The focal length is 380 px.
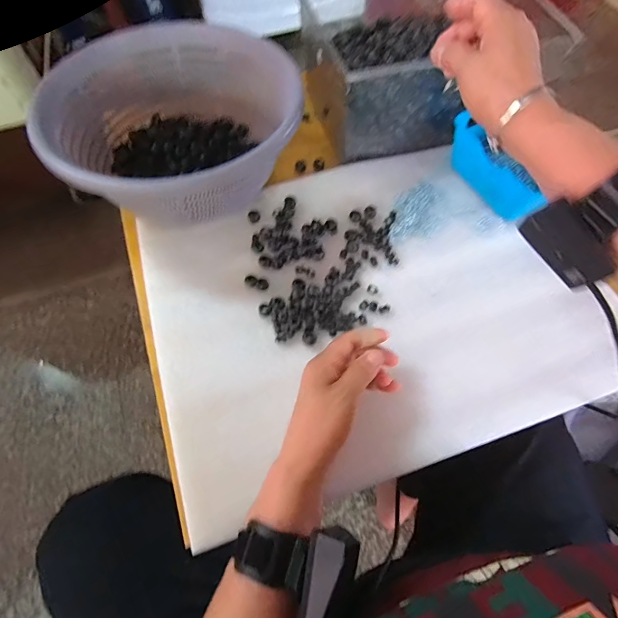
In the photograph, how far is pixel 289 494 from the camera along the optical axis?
0.986ft

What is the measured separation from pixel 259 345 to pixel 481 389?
23.8cm

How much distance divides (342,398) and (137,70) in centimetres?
49.7

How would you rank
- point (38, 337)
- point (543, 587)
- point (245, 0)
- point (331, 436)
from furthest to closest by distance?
point (245, 0) > point (38, 337) > point (331, 436) > point (543, 587)

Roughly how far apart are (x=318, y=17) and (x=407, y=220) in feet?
4.359

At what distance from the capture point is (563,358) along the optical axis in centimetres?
41.3

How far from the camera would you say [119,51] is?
18.71 inches

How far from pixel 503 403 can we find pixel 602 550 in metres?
0.189

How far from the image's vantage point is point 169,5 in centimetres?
144.2

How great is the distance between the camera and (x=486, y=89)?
30.0 cm

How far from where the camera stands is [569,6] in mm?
1751

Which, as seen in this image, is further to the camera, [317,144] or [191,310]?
[317,144]

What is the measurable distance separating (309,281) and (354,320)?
0.069 meters

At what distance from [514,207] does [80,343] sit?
3.188 feet

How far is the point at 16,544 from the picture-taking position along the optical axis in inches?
29.81

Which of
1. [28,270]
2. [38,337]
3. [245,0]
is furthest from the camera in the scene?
[245,0]

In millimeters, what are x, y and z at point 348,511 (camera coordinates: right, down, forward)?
(83, 420, 785)

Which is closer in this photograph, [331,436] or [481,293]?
[331,436]

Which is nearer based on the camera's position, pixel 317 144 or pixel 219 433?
pixel 219 433

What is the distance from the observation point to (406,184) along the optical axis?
504mm

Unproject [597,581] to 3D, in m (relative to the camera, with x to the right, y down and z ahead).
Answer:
(0.146, 0.138, 0.192)

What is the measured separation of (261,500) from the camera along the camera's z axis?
30.7 cm

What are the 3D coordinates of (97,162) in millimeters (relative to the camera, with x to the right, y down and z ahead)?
(-267, -185, 479)
